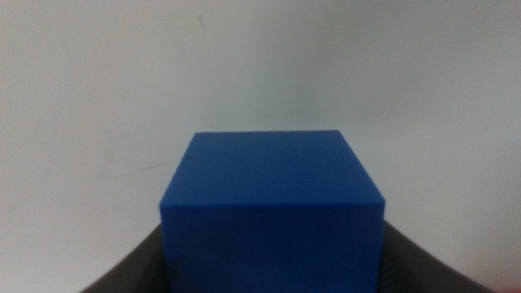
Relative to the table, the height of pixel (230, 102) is 0 mm.
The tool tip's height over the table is 66 mm.
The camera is 174 mm above the table.
